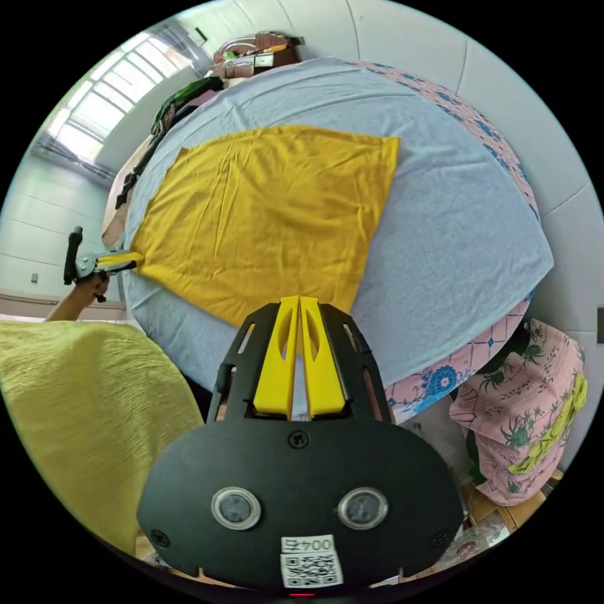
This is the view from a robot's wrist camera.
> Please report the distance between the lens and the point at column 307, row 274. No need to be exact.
roughly 0.25 m
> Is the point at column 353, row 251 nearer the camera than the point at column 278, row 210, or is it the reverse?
the point at column 353, row 251
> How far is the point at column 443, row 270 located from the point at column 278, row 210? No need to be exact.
roughly 0.29 m
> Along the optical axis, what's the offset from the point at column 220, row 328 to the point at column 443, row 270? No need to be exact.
roughly -0.08 m
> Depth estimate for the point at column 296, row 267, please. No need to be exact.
roughly 0.26 m
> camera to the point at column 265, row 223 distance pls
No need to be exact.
roughly 0.27 m
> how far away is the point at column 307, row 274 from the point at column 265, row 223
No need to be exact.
roughly 0.12 m
